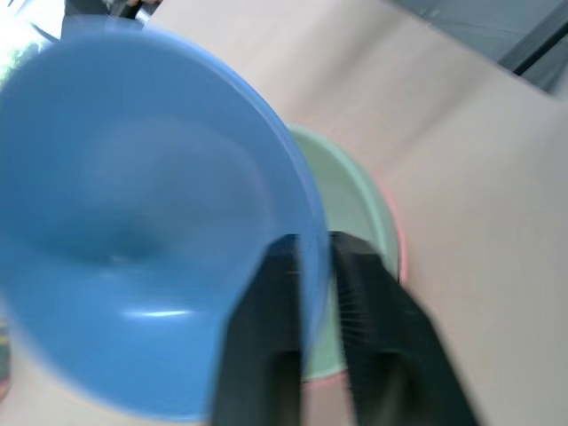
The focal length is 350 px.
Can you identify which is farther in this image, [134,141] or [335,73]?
[335,73]

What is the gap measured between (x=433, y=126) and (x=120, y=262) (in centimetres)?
19.9

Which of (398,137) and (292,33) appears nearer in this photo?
(398,137)

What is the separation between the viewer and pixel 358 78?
26.7 centimetres

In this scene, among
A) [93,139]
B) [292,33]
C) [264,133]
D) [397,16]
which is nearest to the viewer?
[264,133]

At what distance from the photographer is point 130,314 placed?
0.481ft

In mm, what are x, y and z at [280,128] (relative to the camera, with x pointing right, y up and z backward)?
(-1, 21, -84)

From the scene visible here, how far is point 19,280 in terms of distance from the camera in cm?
13.6

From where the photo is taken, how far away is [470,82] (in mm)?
220

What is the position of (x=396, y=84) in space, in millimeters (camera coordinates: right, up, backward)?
(80, 93, -248)

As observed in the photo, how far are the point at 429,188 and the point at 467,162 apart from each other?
0.084 ft

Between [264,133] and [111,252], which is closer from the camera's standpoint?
[264,133]

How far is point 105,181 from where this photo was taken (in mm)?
137

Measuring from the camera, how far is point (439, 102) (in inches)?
8.92

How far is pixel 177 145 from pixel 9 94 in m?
0.05

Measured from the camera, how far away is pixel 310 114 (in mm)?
284

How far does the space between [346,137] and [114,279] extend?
181mm

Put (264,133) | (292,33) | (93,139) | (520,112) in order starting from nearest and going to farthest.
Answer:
(264,133)
(93,139)
(520,112)
(292,33)

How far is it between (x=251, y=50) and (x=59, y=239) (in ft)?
0.91

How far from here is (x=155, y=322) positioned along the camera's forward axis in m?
0.14

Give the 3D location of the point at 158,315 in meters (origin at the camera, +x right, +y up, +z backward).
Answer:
(-0.053, -0.042, -0.146)

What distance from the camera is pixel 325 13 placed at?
30.5 cm

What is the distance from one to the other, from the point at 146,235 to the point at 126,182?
25 millimetres
